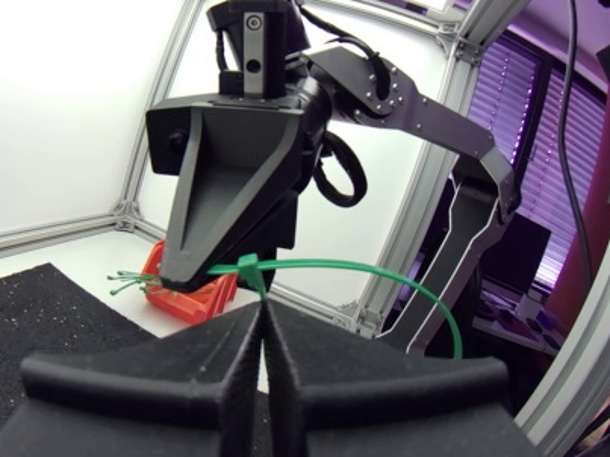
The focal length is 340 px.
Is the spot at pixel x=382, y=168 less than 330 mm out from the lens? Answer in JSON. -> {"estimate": false}
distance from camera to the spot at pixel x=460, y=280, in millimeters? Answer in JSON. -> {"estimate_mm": 375}
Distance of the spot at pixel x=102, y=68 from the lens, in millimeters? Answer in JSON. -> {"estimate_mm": 617}
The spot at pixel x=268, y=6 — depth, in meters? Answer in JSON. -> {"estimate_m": 0.12}
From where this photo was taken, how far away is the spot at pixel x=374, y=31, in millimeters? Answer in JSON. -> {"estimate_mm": 734}
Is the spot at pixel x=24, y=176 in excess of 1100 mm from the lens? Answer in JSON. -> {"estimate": false}
